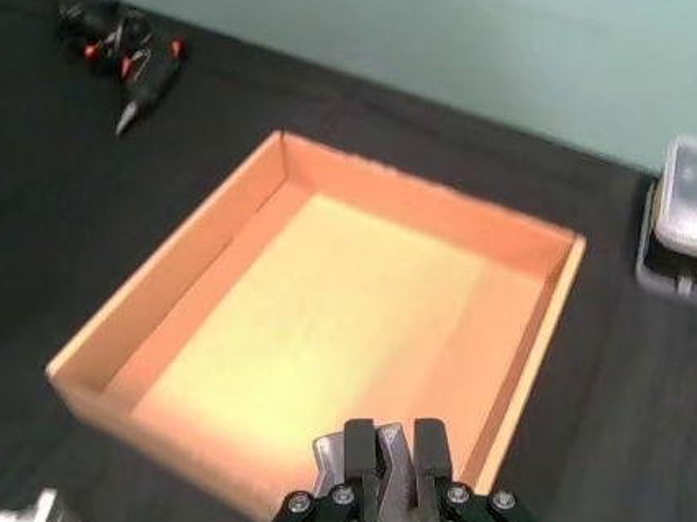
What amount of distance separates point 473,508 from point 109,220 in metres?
0.344

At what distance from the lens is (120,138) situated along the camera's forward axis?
0.469 metres

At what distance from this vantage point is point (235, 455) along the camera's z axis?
314mm

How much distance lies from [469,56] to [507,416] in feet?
1.939

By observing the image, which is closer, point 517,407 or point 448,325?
point 517,407

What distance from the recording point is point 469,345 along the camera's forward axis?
14.03 inches

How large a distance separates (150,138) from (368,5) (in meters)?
0.442

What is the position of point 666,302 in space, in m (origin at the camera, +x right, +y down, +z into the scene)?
(0.187, 0.024, 0.380)

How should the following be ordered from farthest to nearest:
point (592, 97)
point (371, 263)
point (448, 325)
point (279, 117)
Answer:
1. point (592, 97)
2. point (279, 117)
3. point (371, 263)
4. point (448, 325)

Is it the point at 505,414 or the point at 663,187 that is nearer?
the point at 505,414

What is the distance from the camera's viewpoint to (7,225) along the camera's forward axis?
41.1cm

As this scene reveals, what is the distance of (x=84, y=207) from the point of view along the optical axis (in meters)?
0.423

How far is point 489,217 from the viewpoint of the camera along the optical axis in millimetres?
377

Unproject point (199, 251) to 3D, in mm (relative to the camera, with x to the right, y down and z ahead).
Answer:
(-86, -6, 375)

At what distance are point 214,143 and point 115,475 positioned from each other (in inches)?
9.63

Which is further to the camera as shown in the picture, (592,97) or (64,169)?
(592,97)

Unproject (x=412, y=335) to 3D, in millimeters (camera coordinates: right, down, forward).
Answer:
(35, 41, 360)

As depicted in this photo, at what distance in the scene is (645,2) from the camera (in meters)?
0.630

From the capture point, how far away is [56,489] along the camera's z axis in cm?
30.3

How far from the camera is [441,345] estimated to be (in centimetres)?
35.6

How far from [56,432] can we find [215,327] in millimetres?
94

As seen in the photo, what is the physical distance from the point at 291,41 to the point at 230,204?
601mm

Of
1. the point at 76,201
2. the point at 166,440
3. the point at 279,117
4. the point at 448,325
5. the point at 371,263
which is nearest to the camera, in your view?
the point at 166,440
